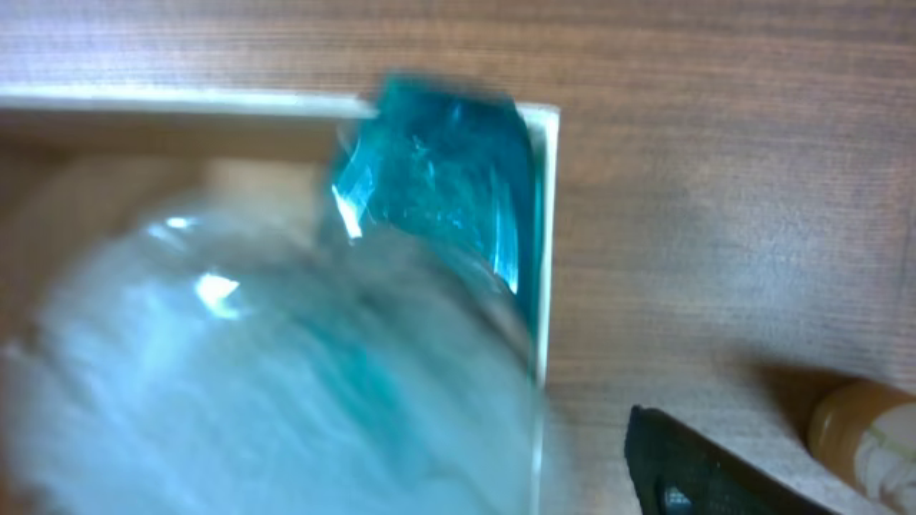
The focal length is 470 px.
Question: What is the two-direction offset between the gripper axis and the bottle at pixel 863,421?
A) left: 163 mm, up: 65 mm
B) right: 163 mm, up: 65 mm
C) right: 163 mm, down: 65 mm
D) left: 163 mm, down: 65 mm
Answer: C

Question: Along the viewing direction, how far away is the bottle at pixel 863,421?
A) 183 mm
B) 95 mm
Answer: A

